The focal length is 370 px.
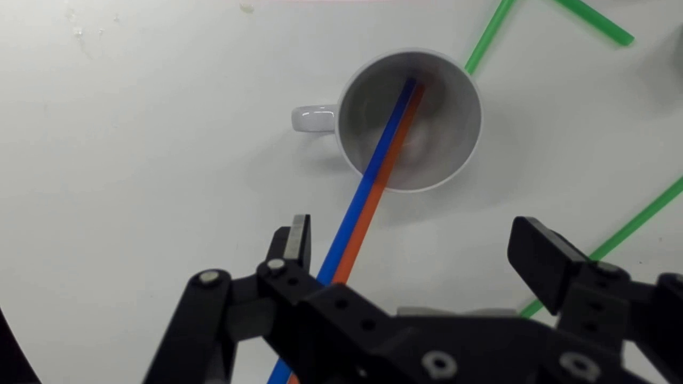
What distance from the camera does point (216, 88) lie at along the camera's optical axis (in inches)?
12.84

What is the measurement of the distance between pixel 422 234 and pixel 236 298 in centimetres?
26.7

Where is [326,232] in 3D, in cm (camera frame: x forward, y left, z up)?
(35.6, 0.9, -4.0)

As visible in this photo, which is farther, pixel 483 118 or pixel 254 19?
pixel 254 19

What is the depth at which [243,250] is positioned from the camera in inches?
14.48

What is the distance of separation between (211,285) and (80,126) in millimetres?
329

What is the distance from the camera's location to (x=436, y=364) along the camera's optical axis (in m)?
0.071

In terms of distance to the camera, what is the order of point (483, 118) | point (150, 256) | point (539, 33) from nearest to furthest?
point (483, 118) → point (539, 33) → point (150, 256)

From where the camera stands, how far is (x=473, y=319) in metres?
0.088

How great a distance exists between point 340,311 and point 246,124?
274 mm

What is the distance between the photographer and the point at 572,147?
12.54 inches

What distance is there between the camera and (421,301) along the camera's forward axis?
1.212 ft

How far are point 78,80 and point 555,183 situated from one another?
1.452 ft

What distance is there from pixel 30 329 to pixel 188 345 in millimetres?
477

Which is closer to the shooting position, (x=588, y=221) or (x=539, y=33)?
(x=539, y=33)

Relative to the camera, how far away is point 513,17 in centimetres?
29.4

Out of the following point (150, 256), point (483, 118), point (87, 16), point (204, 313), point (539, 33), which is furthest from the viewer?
point (150, 256)

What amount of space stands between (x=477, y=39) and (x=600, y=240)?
0.218 metres

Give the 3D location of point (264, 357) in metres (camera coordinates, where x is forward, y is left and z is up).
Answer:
(0.402, 0.079, -0.182)

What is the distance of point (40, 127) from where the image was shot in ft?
1.148

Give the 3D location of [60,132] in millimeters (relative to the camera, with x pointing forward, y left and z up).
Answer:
(349, 263, 57)

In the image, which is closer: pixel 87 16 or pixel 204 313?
pixel 204 313

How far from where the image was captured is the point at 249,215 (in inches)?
14.06
